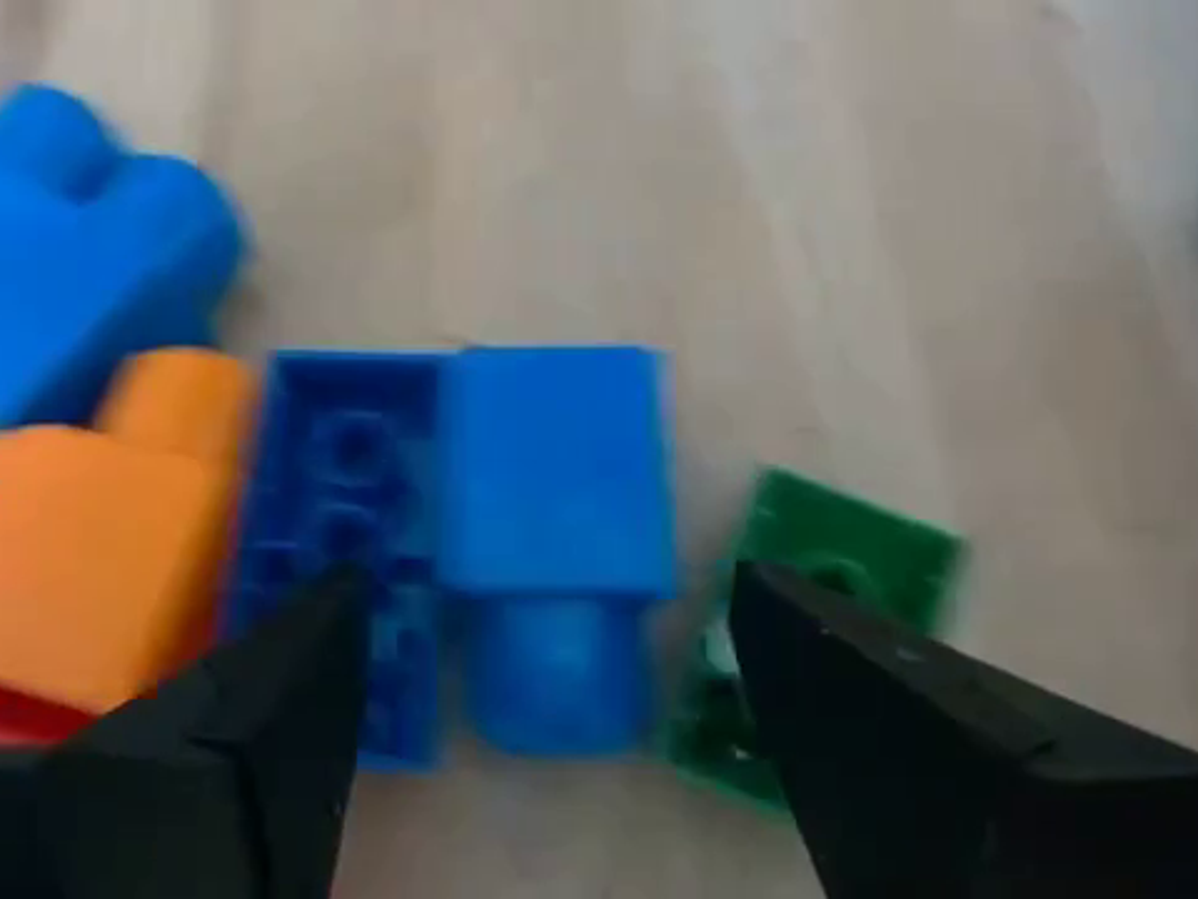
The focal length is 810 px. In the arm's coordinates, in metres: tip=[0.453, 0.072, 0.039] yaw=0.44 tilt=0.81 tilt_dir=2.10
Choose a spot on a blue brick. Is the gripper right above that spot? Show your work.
Blue brick: at (540, 535)
Spot straight below the gripper: (559, 589)
Gap right in the image ≈ -0.003 m
Gap up in the image ≈ 0.007 m
Image right, in the arm's axes = (cos(yaw), sin(yaw)) = (cos(0.44), sin(0.44)) = (0.905, 0.426)
Image up, in the arm's axes = (-sin(yaw), cos(yaw)) = (-0.426, 0.905)
Move = gap right × image right + gap up × image up = -0.003 × (0.905, 0.426) + 0.007 × (-0.426, 0.905) = (-0.006, 0.005) m
Goal = tip + move = (0.453, 0.072) + (-0.006, 0.005) = (0.447, 0.077) m
Length of the move = √((-0.006)² + 0.005²) = 0.008 m
Lined up (within 0.02 m)? 0.008 < 0.02, so yes
